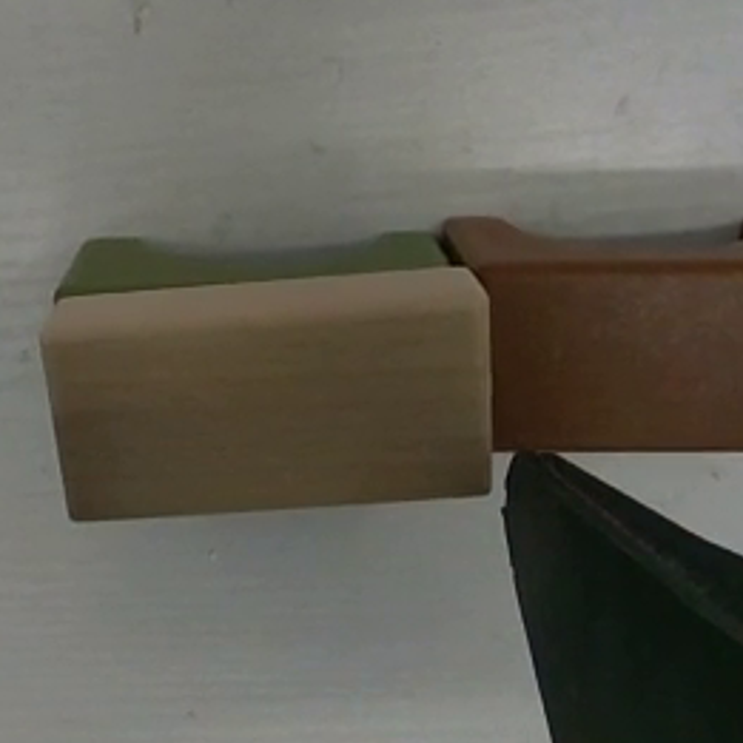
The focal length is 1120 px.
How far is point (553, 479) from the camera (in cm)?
13.1
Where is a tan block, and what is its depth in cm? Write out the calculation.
Pixel: (306, 391)
Endpoints: (52, 412), (486, 378)
Apparent size = sqrt((486 - 52)**2 + (412 - 378)**2) = 435 px
Real size ~ 5.7 cm
Depth = focal length * real size / apparent size = 1120 * 5.7 / 435 = 14.7 cm
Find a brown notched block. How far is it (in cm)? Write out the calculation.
Pixel: (653, 345)
Endpoints: (666, 243), (666, 448)
Apparent size = 448 - 243 = 205 px
Real size ~ 2.9 cm
Depth = focal length * real size / apparent size = 1120 * 2.9 / 205 = 15.8 cm
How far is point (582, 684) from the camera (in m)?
0.120
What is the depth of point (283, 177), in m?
0.180
